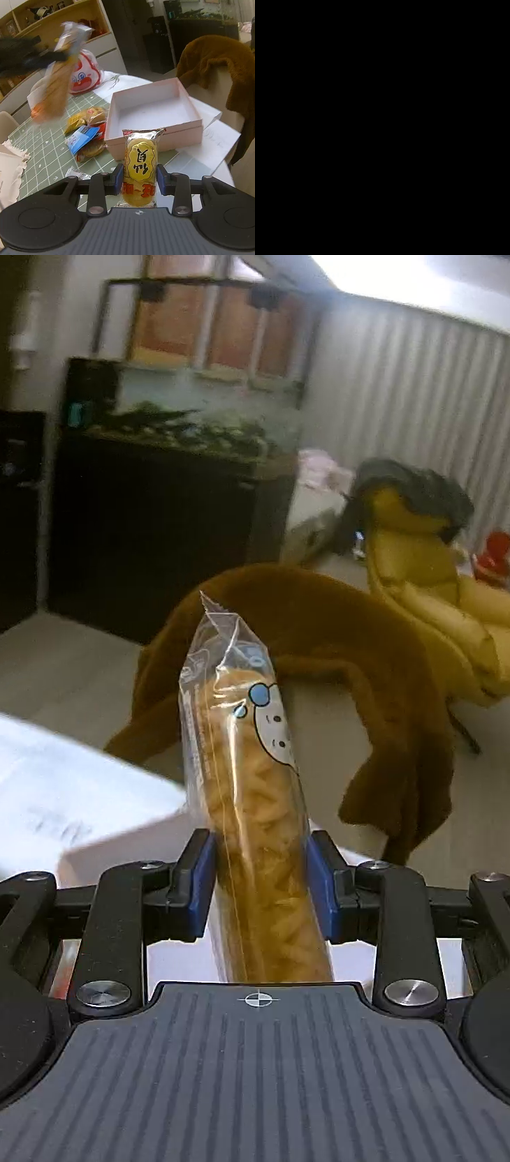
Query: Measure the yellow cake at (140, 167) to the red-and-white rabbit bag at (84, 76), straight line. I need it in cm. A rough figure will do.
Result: 61 centimeters
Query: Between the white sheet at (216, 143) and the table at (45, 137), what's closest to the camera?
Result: the white sheet
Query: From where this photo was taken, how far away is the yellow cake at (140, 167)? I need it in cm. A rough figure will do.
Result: 12 centimeters
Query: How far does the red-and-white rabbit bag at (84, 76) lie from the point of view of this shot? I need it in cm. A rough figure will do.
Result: 63 centimeters
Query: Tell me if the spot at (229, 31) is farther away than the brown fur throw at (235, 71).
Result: yes
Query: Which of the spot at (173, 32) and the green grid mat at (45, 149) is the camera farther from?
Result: the spot at (173, 32)
